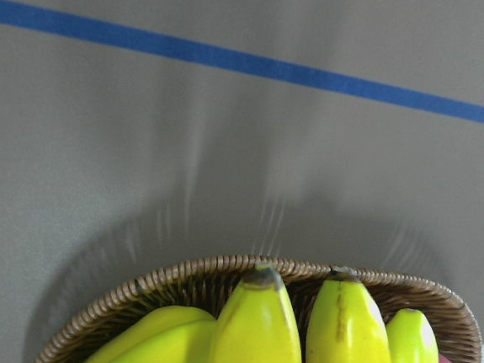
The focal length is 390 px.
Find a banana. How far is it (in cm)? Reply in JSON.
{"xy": [254, 360], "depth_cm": 14.2}
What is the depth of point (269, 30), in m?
0.20
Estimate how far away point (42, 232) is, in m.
0.21
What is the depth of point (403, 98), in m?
0.24
